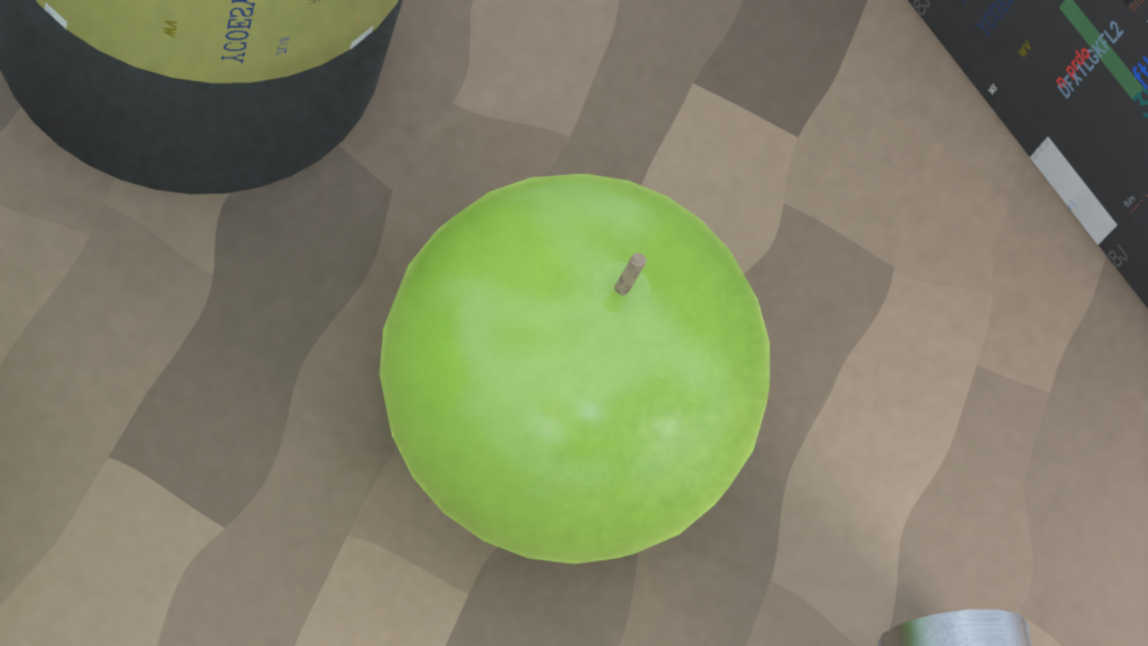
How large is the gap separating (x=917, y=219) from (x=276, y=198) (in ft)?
0.43

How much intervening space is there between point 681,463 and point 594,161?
99 mm

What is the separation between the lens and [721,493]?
364mm

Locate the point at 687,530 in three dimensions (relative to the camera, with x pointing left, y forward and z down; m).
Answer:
(-0.021, 0.399, 0.039)

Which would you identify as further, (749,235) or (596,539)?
(749,235)

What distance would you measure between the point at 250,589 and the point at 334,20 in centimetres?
9.9

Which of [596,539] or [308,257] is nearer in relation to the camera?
[596,539]

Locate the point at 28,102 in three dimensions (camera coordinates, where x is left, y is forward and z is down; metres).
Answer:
(0.101, 0.399, -0.041)

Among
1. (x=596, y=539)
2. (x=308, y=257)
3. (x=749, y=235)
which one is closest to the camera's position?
(x=596, y=539)

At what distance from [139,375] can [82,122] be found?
4.7 centimetres

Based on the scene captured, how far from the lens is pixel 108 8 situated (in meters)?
0.35

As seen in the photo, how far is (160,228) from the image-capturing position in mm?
399

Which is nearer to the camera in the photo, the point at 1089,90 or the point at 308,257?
the point at 308,257

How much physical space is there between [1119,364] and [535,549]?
5.71 inches

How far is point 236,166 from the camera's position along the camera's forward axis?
0.40 m

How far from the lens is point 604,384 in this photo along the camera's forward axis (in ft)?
1.12

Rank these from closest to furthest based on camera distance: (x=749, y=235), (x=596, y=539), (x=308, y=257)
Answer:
(x=596, y=539) < (x=308, y=257) < (x=749, y=235)

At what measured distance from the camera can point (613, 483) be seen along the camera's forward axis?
345 millimetres

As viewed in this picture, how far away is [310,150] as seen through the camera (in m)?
0.41

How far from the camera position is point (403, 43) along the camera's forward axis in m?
0.43

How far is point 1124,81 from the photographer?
422 mm

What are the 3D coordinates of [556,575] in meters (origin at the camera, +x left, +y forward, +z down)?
(0.003, 0.389, 0.046)

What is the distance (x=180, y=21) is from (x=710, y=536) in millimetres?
135
